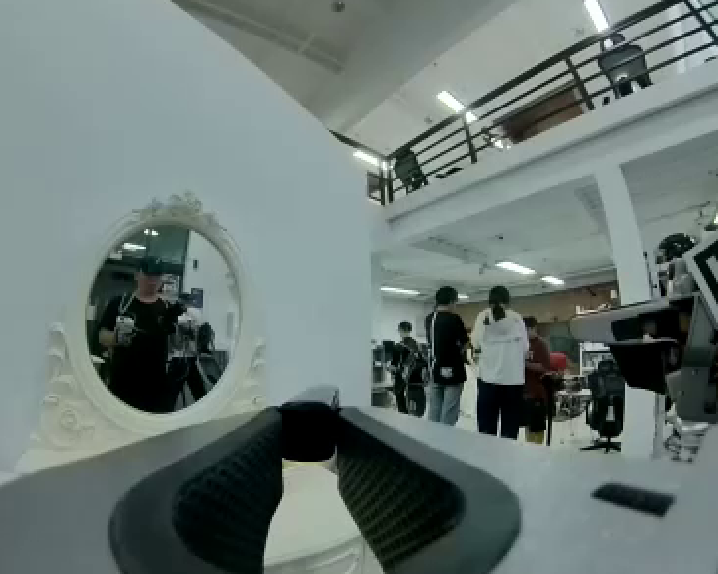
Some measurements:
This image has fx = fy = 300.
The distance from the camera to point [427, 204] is 11 feet.
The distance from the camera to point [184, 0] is 9 feet.
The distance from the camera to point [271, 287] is 3 feet.
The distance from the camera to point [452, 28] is 10 feet.
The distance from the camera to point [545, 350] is 10 feet.
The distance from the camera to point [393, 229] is 12 feet.
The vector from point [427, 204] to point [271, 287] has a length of 9 feet.
